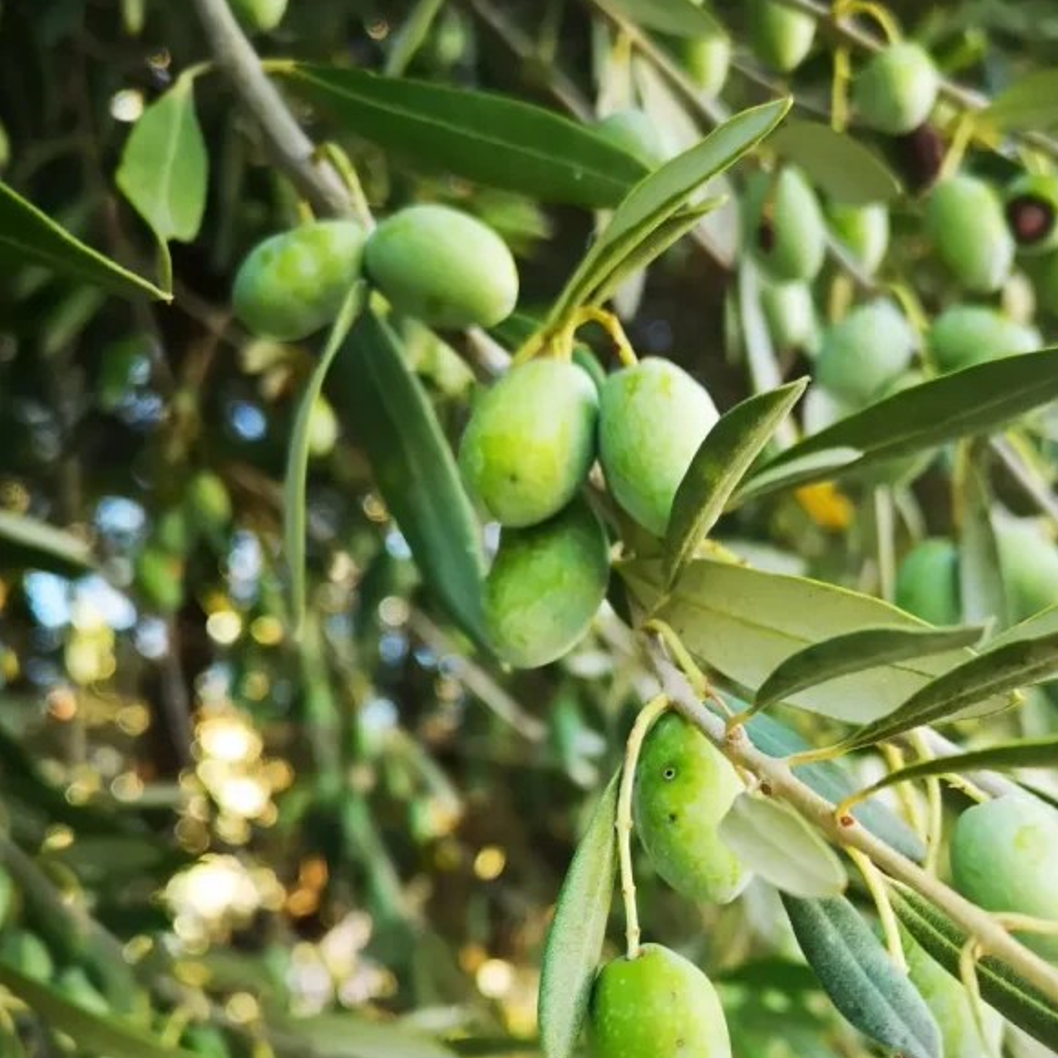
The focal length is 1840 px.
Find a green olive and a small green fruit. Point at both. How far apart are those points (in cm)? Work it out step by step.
Green olive: pixel (530, 441), depth ~ 20.4 cm
Small green fruit: pixel (660, 1051), depth ~ 18.5 cm
Difference across the image ~ 6.6 cm
Depth difference = 20.4 - 18.5 = 1.9 cm
Total distance = sqrt(difference across the image**2 + depth difference**2) = sqrt(6.6**2 + 1.9**2) = 6.9 cm
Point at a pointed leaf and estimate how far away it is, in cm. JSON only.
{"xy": [474, 136], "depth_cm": 25.0}
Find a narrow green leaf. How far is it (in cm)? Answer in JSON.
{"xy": [954, 406], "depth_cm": 20.0}
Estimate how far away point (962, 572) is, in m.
0.278
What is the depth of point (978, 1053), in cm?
21.3
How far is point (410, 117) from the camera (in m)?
0.256
